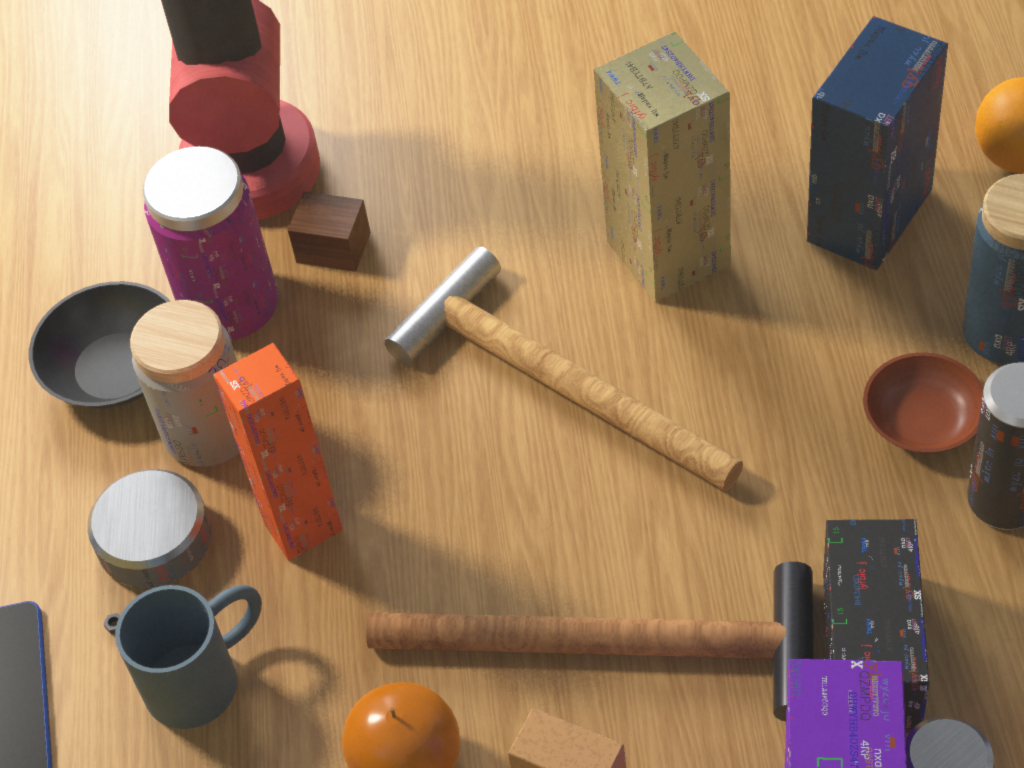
How far is the bowl at (92, 344) from the hammer at (550, 368) in meters? Use a full sentence. -> The vector from the bowl at (92, 344) to the hammer at (550, 368) has a length of 0.37 m.
Is the bowl at (92, 344) in excess of 0.9 m from the lens? (yes/no) -> yes
Camera-to-surface at (346, 651) range in meters? Use a full sentence. -> By my estimate, the surface at (346, 651) is 1.48 m from the camera.
Report the point-to-point distance between the surface at (853, 208) and the surface at (346, 651). Measure in meters. Use a full sentence. -> The vector from the surface at (853, 208) to the surface at (346, 651) has a length of 0.51 m.
In this image, is the surface at (526, 734) over 0.8 m away from the camera? (yes/no) -> yes
camera to the surface at (931, 763) distance pls
Measure in meters. Use a full sentence. -> The estimated depth of the surface at (931, 763) from the camera is 1.24 m.
How far is the box at (279, 450) from the surface at (931, 763) in meters? Reply in plain English. -> Straight-line distance, the box at (279, 450) to the surface at (931, 763): 0.48 m.
So is the box at (279, 450) further from the camera than 0.7 m, would you say? (yes/no) -> yes
